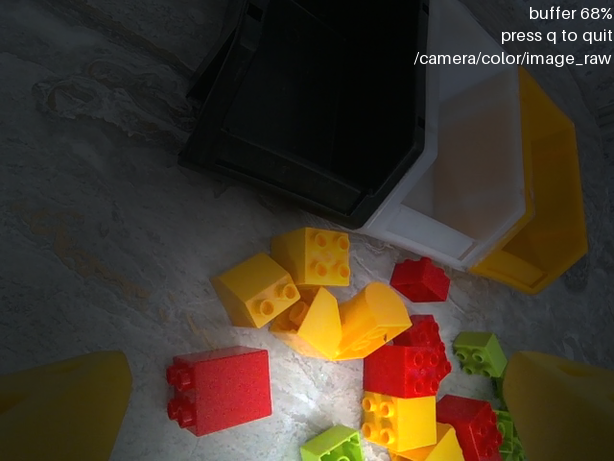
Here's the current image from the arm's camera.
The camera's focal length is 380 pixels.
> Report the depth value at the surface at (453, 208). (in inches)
12.8in.
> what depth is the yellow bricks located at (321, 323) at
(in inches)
8.4in or so.
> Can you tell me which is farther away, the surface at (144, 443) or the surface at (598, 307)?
The surface at (598, 307) is further.
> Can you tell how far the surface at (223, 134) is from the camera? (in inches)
7.2in from the camera.
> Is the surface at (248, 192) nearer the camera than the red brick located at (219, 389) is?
nope
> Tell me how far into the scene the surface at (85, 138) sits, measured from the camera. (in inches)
Approximately 7.3in.
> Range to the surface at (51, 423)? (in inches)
That's 2.7in.
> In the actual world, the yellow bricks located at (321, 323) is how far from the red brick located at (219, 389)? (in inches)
It comes to 2.6in.
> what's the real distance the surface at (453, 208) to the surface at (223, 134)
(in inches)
About 8.7in, straight-line.
